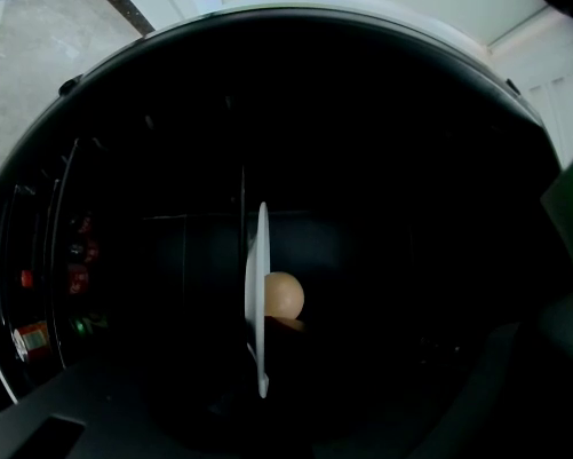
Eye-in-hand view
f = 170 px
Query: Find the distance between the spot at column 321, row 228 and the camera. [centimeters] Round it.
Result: 34 centimetres
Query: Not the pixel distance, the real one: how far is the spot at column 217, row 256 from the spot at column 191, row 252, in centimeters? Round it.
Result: 6 centimetres
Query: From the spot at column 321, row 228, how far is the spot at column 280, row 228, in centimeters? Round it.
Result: 8 centimetres
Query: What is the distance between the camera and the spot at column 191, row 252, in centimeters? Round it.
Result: 30 centimetres
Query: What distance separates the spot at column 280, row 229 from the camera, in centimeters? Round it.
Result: 34 centimetres
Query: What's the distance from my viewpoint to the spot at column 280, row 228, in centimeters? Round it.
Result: 34 centimetres
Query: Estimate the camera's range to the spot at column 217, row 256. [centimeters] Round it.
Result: 31 centimetres
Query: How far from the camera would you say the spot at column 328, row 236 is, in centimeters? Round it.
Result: 34 centimetres
